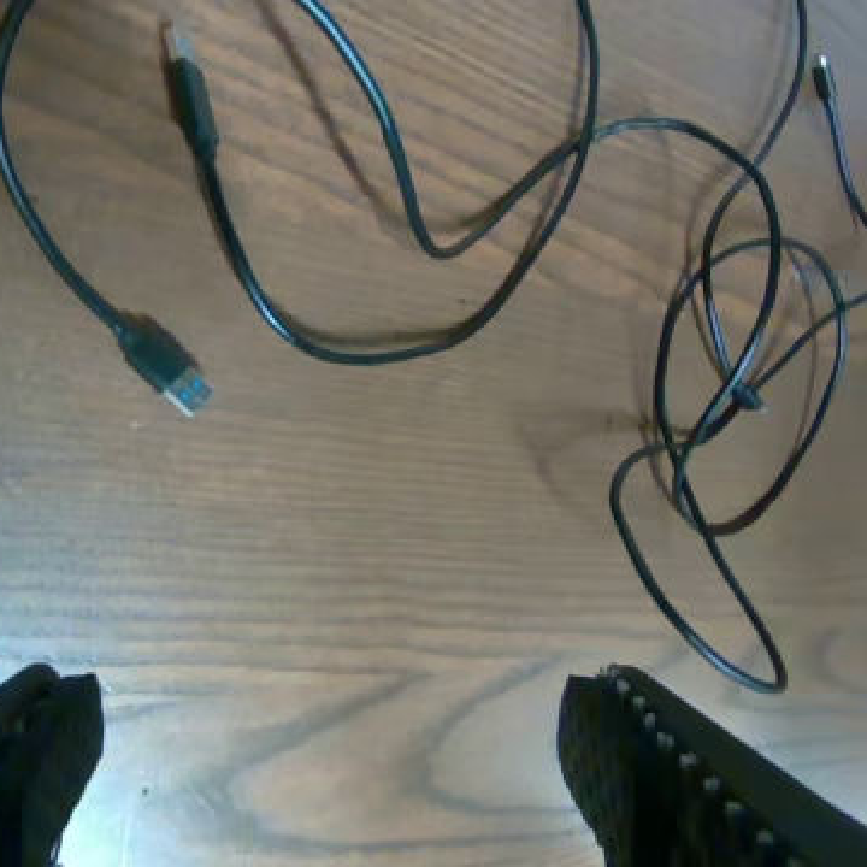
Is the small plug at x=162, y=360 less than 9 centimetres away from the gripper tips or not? No.
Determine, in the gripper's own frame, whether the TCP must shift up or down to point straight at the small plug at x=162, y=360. Down.
